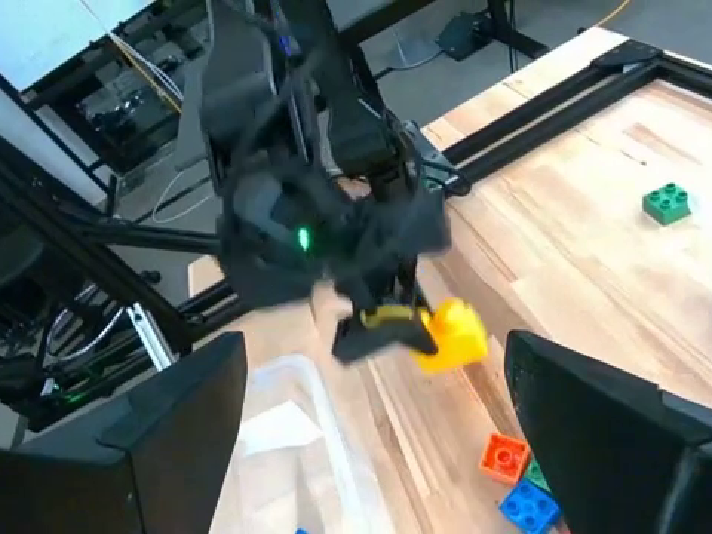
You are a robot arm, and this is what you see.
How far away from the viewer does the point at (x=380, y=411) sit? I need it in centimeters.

The depth is 49.3 cm.

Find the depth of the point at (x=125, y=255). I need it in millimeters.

The camera is 659 mm from the point at (x=125, y=255).

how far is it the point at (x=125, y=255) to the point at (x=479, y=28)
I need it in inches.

It comes to 99.8 in.

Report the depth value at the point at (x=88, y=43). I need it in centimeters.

275.6 cm.

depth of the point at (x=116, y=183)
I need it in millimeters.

About 3309 mm from the camera.

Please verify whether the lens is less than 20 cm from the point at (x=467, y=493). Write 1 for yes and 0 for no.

0

